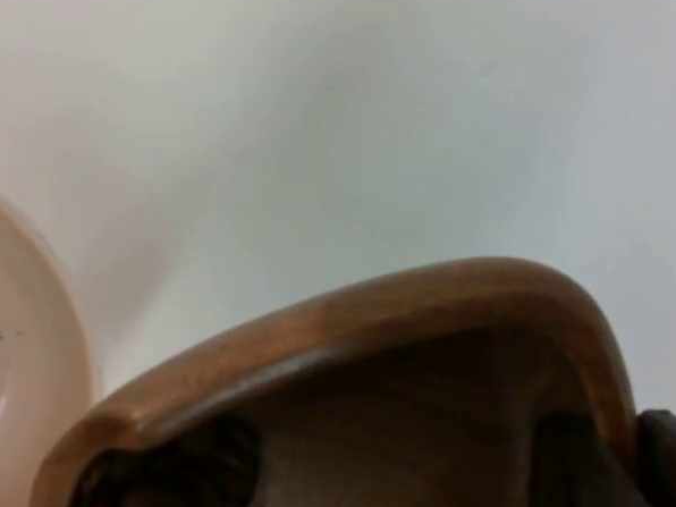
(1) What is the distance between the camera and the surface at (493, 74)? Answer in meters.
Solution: 0.402
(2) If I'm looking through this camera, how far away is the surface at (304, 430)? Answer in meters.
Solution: 0.128
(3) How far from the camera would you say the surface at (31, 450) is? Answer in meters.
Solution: 0.326
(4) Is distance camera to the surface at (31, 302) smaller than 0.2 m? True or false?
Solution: false
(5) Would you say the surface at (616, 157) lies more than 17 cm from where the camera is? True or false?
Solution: true
